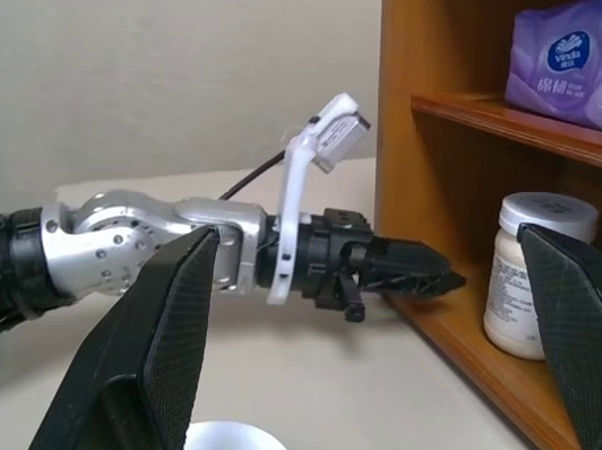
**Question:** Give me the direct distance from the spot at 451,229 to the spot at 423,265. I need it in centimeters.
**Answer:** 6.7 cm

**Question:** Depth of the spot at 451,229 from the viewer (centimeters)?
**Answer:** 37.2 cm

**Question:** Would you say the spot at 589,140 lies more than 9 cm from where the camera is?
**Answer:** yes

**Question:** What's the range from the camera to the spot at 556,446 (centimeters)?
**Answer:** 24.1 cm

